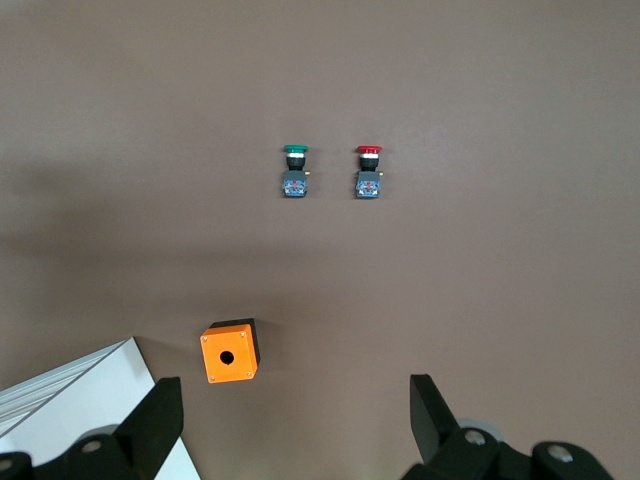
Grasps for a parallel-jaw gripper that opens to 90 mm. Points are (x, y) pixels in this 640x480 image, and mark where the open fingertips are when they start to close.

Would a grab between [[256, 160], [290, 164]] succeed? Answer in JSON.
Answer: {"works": false, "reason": "finger_hits_object"}

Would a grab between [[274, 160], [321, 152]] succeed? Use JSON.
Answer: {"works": true}

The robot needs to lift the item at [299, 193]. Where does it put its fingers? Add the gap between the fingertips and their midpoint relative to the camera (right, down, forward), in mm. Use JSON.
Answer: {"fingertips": [[280, 170], [314, 172]], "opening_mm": 54, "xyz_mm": [-39, -109, 605]}

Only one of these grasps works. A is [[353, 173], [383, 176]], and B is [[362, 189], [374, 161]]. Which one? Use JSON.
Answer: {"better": "A", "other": "too_narrow"}

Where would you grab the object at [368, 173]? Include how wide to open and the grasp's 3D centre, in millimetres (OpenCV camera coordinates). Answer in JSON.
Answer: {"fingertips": [[351, 171], [385, 173]], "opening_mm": 53, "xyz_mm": [72, -108, 602]}

